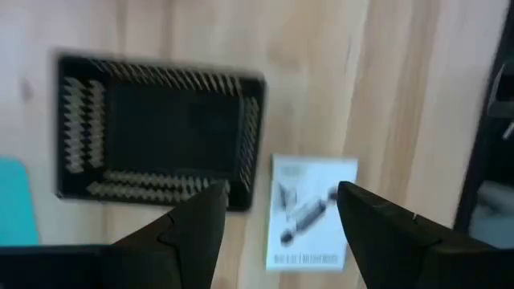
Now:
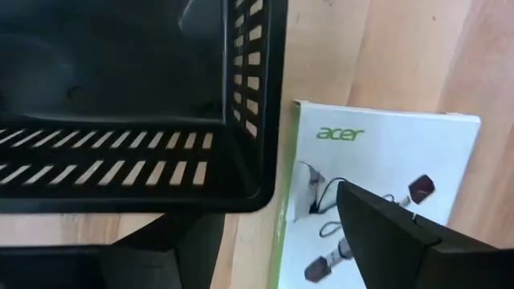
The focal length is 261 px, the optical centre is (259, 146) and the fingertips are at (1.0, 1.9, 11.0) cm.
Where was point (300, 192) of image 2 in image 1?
[276, 198]
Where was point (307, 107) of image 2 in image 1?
[277, 157]
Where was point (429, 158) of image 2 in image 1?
[335, 180]
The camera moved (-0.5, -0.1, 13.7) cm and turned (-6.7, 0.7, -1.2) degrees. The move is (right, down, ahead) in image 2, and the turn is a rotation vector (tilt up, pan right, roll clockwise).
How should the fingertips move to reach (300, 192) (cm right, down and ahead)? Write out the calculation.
Same point in image 1: (276, 198)
Lens distortion: small
With the camera's turn undone = (276, 198) rotated by (6.7, -0.7, 1.2) degrees = (272, 167)
Disparity in x = 272 - 300 = -28 px
Pixels from centre = 272 - 259 = 13 px
Depth = (focal length * move right - pixels from centre * move ahead) / disparity = (261 * (-0.5) - 13 * 13.7) / (-28) = (-130.5 - 178.1) / (-28) = -308.6 / (-28) = 11.0 cm
Right of the camera = (x - centre x) * depth / focal length = (300 - 259) * 11.0 / 261 = 1.7 cm
Down from the camera = (y - centre y) * depth / focal length = (192 - 146) * 11.0 / 261 = 1.9 cm
From the fingertips = (right, down, depth) - fingertips = (1.7, 1.9, 11.0) - (1.0, 1.9, 11.0) = (0.7, 0.0, 0.0) cm
Between the fingers? yes
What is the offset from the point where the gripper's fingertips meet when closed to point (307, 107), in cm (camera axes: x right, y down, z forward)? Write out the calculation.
Same point in image 1: (277, 157)
Lens distortion: small
With the camera's turn undone = (277, 157) rotated by (6.7, -0.7, 1.2) degrees = (274, 127)
Disparity in x = 274 - 307 = -33 px
Pixels from centre = 274 - 259 = 15 px
Depth = (focal length * move right - pixels from centre * move ahead) / disparity = (261 * (-0.5) - 15 * 13.7) / (-33) = (-130.5 - 205.5) / (-33) = -336 / (-33) = 10.2 cm
Right of the camera = (x - centre x) * depth / focal length = (307 - 259) * 10.2 / 261 = 1.9 cm
Down from the camera = (y - centre y) * depth / focal length = (107 - 146) * 10.2 / 261 = -1.5 cm
From the fingertips = (right, down, depth) - fingertips = (1.9, -1.5, 10.2) - (1.0, 1.9, 11.0) = (0.9, -3.4, -0.8) cm
Between the fingers? no
